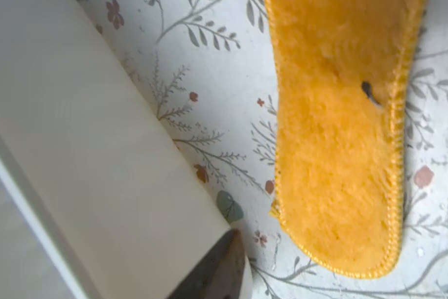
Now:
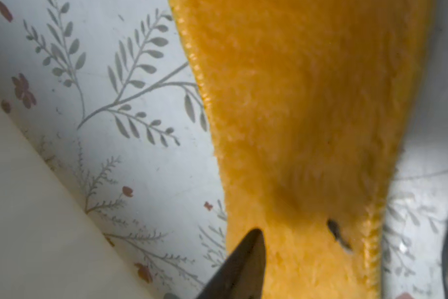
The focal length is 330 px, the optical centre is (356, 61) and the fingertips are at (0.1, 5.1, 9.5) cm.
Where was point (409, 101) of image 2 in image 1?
out of view
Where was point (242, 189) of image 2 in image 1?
[293, 63]
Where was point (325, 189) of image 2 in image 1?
[361, 54]
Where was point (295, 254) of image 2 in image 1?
[334, 121]
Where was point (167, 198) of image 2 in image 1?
[226, 99]
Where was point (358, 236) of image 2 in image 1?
[386, 95]
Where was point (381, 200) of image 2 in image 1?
[406, 64]
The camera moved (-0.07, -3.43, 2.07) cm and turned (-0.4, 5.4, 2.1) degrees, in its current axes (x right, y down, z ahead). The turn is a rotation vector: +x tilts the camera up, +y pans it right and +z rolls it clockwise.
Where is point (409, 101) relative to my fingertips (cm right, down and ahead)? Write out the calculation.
Same point in image 1: out of view, so can't triangulate
Estimated depth ≈ 8.6 cm
Right of the camera = (x − centre x) × depth / focal length = (409 − 356) × 8.6 / 330 = 1.4 cm
Down from the camera = (y − centre y) × depth / focal length = (101 − 61) × 8.6 / 330 = 1.0 cm
From the fingertips = (right, down, depth) − fingertips = (1.4, 1.0, 8.6) − (0.1, 5.1, 9.5) = (1.3, -4.1, -0.9) cm
Would the fingertips close on that exact spot? no
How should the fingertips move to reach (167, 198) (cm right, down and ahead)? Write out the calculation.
Same point in image 1: (226, 99)
Lens distortion: small
With the camera's turn undone = (226, 99) rotated by (0.4, -5.4, -2.1) degrees = (190, 104)
Parallax in y = 104 − 198 = -94 px
Pixels from centre = 104 − 61 = 43 px
Depth = (focal length × move down − pixels from centre × move ahead) / parallax = (330 × (-3.43) − 43 × 2.07) / (-94) = (-1131.9 − 89.01) / (-94) = -1220.91 / (-94) = 13.0 cm
Right of the camera ≈ -7.5 cm
Down from the camera ≈ 5.0 cm
From the fingertips = (right, down, depth) − fingertips = (-7.5, 5.0, 13.0) − (0.1, 5.1, 9.5) = (-7.6, -0.1, 3.5) cm
Would the fingertips close on that exact spot? no
